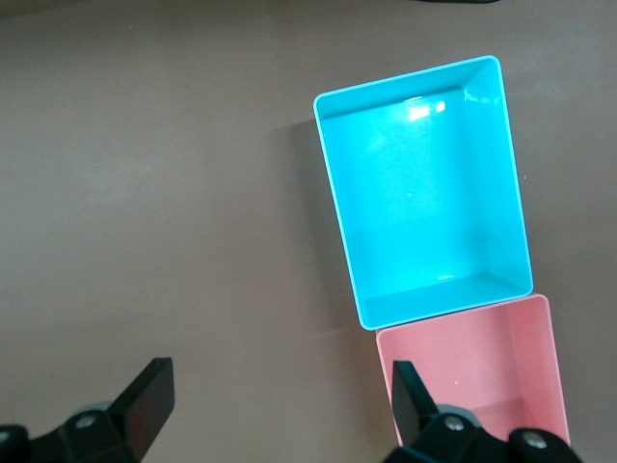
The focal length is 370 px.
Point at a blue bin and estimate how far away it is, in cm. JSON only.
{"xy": [416, 144], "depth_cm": 57.8}
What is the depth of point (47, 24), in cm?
56.2
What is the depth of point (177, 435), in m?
0.64
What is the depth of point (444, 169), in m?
0.58
